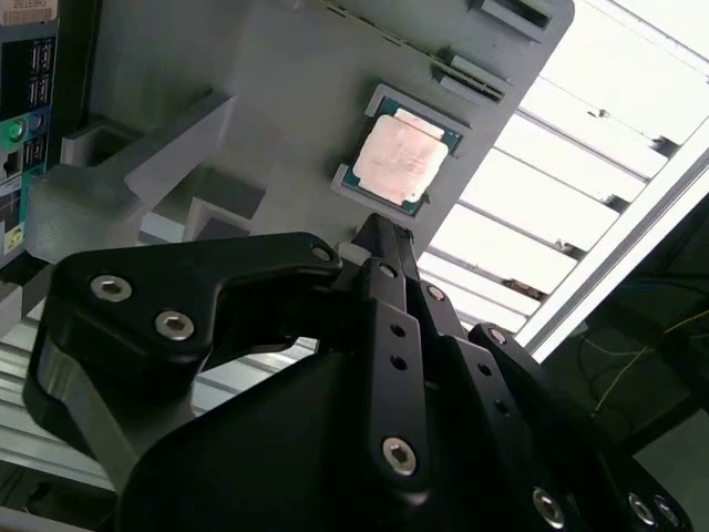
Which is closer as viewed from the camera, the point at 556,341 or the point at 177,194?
the point at 177,194

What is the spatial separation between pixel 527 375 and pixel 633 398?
1.753 metres

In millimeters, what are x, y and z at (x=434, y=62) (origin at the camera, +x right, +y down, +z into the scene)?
(39, -96, 209)

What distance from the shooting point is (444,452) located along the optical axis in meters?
0.077

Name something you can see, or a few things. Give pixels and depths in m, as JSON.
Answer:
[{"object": "cpu", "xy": [401, 159], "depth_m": 0.241}]

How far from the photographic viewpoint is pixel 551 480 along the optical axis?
0.229ft

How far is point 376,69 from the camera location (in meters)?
0.230

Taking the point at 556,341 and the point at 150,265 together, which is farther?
the point at 556,341

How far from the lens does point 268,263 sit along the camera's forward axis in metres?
0.098

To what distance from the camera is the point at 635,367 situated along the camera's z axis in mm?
1431

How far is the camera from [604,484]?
0.080m

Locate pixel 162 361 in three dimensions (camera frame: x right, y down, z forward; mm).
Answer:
(-28, 15, 65)

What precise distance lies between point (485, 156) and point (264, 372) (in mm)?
242

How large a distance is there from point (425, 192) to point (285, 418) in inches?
8.24

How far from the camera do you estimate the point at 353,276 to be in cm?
12.1

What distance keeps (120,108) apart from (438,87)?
0.178 m

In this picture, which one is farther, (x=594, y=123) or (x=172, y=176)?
(x=594, y=123)

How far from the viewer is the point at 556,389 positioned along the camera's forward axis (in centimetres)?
10.4
